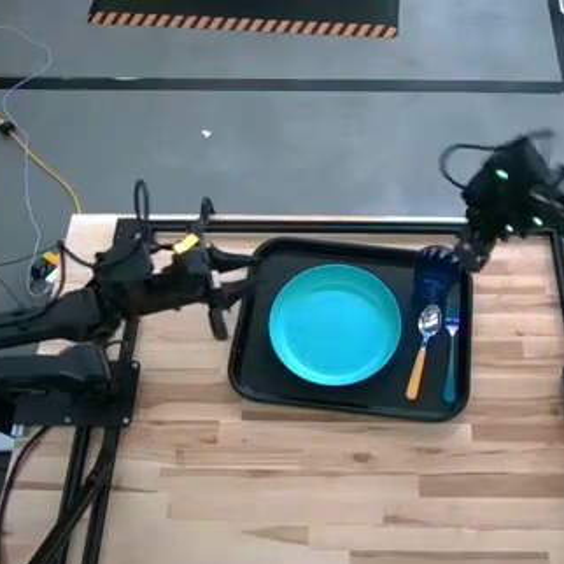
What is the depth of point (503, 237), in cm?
85.4
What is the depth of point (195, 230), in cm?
83.9
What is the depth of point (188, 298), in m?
0.821
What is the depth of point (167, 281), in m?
0.810
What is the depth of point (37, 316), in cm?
75.8
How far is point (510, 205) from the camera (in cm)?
80.3
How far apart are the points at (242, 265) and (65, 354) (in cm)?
32.5
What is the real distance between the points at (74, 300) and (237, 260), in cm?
23.6
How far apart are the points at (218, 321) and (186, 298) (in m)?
0.067
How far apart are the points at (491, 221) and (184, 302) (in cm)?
47.3
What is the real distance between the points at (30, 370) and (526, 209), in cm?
76.4
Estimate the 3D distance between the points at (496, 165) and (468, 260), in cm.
15.0
